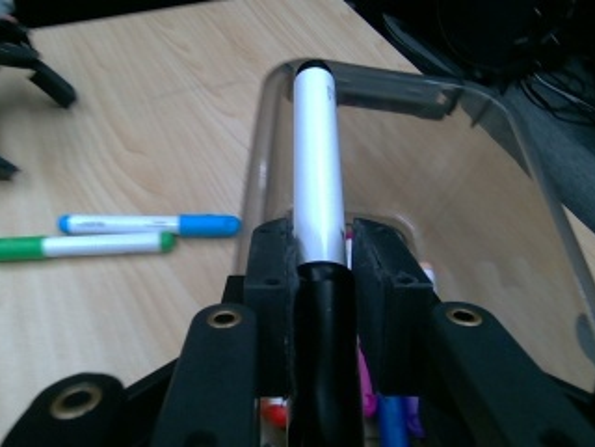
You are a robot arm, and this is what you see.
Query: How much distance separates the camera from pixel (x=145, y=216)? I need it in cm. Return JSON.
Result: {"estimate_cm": 30.7}
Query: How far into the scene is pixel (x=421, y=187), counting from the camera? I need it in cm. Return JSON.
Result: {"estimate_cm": 32.9}
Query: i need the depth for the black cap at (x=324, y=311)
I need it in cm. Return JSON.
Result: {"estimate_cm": 9.4}
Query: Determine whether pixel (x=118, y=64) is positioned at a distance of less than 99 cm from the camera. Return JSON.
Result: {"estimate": true}
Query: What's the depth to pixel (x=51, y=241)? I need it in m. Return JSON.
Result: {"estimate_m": 0.282}
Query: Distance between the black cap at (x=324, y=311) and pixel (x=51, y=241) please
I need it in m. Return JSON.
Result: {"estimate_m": 0.262}
